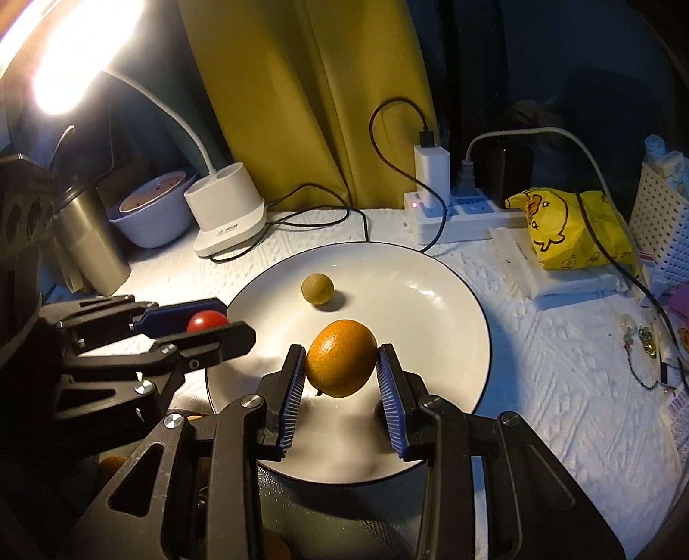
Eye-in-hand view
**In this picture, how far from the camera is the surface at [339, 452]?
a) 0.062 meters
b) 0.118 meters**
b

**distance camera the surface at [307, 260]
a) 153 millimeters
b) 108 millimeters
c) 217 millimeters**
c

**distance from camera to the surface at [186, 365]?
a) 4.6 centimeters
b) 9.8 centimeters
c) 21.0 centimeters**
b

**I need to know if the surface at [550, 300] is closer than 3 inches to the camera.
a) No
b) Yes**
a

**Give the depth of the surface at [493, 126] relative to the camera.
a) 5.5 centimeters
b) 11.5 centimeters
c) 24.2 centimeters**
c

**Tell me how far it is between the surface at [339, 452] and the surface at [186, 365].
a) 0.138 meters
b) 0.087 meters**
b

